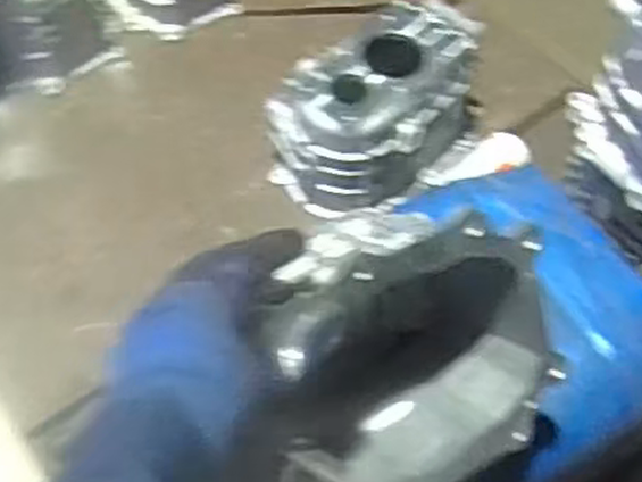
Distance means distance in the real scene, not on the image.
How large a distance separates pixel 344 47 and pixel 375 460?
601mm

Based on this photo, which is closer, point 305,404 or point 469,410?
point 469,410

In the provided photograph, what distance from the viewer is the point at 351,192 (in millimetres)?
1066

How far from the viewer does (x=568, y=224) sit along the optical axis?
2.742 ft

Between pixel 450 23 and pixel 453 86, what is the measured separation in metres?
0.08

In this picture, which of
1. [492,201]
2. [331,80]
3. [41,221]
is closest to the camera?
[492,201]

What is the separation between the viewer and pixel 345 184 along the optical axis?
1.07 metres

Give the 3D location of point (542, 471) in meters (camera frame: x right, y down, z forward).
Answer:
(0.182, 0.189, 0.749)

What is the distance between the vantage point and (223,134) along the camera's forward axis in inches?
46.84

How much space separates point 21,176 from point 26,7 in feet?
0.70

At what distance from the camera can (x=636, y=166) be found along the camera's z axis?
0.97 m

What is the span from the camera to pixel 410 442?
631 mm

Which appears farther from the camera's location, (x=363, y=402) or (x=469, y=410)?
(x=363, y=402)

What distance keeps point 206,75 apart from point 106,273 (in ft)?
1.35

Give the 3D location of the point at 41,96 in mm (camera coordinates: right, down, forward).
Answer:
(-372, -193, 1211)

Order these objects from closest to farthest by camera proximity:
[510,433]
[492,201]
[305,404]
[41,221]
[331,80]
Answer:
[510,433], [305,404], [492,201], [331,80], [41,221]

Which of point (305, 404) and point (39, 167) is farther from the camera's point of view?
point (39, 167)

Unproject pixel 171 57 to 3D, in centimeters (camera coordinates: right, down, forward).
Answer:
(-22.1, -27.1, 133.7)

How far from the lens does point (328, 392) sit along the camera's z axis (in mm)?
752

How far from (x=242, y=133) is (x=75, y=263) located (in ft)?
0.89

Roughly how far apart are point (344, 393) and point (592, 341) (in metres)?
0.22

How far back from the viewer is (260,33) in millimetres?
1365

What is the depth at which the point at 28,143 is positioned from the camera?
120.7 centimetres
